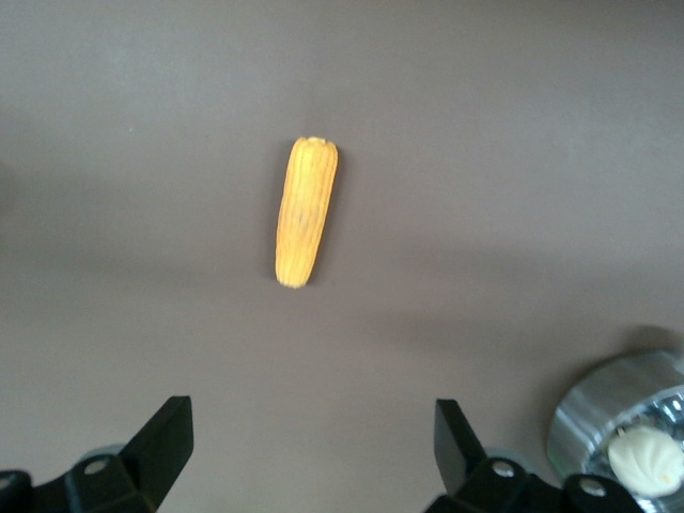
the corn located at x=312, y=166 z distance from camera	40.3cm.
end effector line-up move for the corn located at x=312, y=166	1.8cm left, 12.1cm up.
